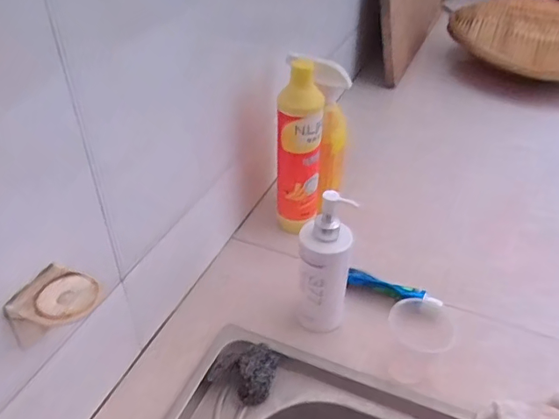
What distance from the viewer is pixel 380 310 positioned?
0.63 metres

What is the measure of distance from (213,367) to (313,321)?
124 millimetres

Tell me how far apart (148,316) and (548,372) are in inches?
19.46

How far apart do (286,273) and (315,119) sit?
0.670ft

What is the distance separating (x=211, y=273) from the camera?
0.69m

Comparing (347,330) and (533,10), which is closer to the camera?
(347,330)

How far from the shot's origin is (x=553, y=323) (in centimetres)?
62.0

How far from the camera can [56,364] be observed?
1.769 ft

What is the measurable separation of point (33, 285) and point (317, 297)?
0.29 meters

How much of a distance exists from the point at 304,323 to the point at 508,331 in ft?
0.81

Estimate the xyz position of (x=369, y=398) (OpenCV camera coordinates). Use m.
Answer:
(0.095, 0.199, 0.532)

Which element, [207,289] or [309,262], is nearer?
[309,262]

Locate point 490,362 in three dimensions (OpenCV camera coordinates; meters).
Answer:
(0.240, 0.174, 0.573)

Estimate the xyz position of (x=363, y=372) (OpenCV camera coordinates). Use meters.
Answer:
(0.091, 0.176, 0.547)

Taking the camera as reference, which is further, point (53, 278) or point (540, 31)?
point (540, 31)

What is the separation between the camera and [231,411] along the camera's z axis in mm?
525

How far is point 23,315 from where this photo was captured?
14.29 inches

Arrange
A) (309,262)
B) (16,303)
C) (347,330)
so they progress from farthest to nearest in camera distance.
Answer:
(347,330), (309,262), (16,303)

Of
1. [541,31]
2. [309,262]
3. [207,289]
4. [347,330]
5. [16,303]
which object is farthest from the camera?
[541,31]

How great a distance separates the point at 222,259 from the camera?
2.305 feet

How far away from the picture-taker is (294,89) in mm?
589

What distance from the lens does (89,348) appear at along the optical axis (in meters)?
0.56

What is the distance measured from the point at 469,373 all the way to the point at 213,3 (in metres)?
0.57
